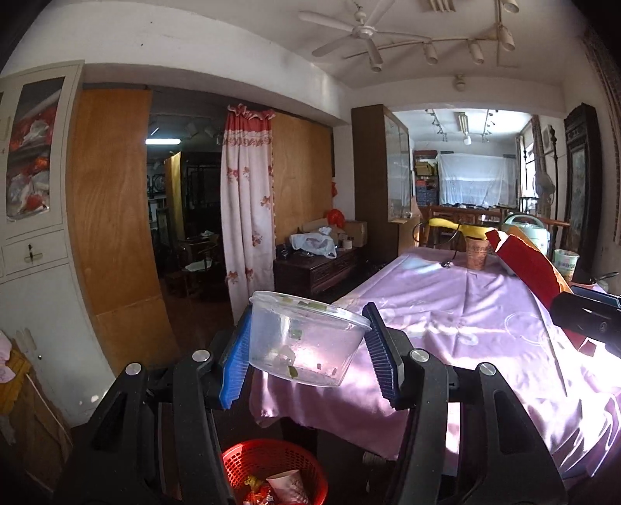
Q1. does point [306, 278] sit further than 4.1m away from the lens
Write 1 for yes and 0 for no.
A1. 0

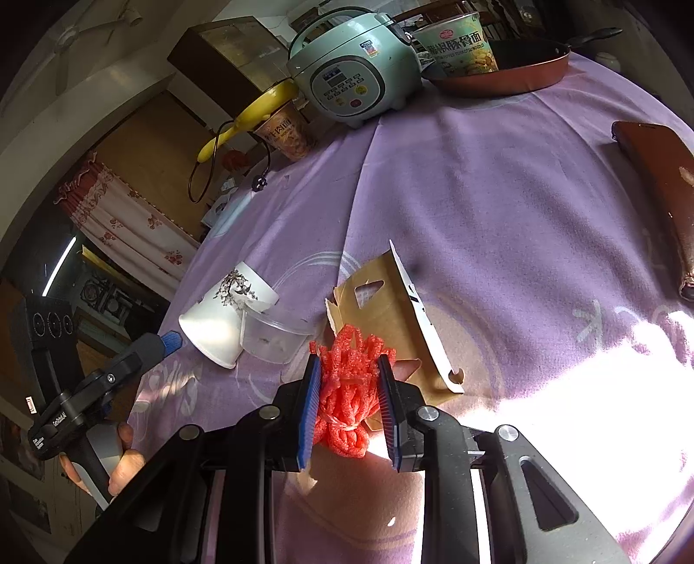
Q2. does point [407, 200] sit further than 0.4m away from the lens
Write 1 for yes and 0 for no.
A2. 0

